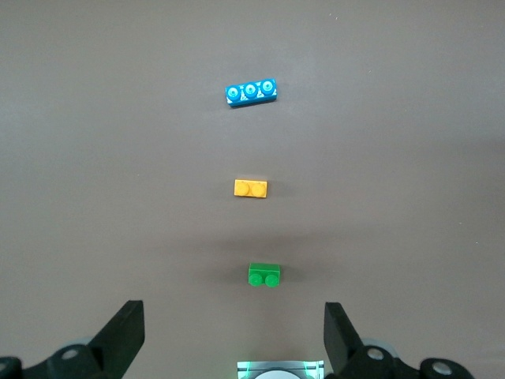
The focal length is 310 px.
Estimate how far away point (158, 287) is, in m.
0.671
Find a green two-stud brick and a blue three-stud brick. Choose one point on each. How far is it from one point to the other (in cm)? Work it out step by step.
Green two-stud brick: pixel (265, 274), depth ≈ 61.8 cm
Blue three-stud brick: pixel (252, 91), depth ≈ 56.5 cm
Offset across the image ≈ 35.2 cm
Depth offset = 61.8 - 56.5 = 5.3 cm
Total distance = √(offset across the image² + depth offset²) = √(35.2² + 5.3²) = 35.6 cm
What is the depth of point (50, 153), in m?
0.635
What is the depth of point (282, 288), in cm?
66.1
